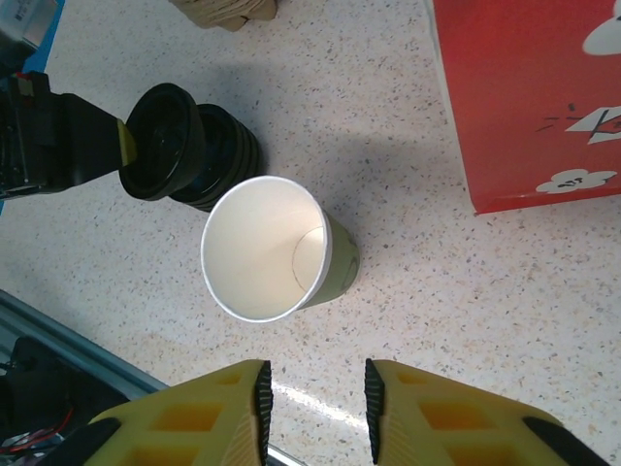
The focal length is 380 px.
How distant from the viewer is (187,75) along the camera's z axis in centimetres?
42.7

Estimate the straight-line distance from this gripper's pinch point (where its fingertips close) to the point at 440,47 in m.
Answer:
0.089

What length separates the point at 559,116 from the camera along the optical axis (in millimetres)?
136

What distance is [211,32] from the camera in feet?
1.381

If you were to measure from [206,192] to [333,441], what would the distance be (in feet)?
0.742

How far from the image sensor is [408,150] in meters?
0.309

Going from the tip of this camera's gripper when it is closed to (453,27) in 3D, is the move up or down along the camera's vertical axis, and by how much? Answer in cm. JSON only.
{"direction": "up", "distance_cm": 8.4}

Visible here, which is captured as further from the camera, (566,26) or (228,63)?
(228,63)

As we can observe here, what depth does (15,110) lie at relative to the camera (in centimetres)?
21.0

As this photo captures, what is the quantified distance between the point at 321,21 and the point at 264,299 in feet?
0.892

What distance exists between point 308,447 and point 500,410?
285 mm

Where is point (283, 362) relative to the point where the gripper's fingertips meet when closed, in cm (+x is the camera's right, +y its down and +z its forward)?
(-2.6, 7.4, 23.6)

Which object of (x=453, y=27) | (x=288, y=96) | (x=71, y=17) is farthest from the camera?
(x=71, y=17)

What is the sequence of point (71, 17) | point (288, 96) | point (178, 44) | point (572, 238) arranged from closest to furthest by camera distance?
point (572, 238) < point (288, 96) < point (178, 44) < point (71, 17)

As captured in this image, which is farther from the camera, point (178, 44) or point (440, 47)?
point (178, 44)

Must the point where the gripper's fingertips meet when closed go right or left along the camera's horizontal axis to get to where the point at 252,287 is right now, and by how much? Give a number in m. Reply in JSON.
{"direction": "left", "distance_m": 0.043}

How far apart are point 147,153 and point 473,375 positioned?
0.995ft

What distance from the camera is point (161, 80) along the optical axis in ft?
1.455

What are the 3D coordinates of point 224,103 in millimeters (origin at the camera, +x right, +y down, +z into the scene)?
(-92, -140, 398)

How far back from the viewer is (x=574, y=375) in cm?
24.3

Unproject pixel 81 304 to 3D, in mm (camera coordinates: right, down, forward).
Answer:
(-274, 80, 447)

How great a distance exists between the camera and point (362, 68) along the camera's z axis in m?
0.337

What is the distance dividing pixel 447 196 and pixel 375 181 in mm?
60

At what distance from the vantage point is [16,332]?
19.27 inches

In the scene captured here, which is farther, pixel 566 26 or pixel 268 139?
pixel 268 139

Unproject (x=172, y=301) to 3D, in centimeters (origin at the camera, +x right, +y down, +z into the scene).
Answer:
(-14.4, 6.6, 39.0)

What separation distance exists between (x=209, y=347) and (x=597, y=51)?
0.351 meters
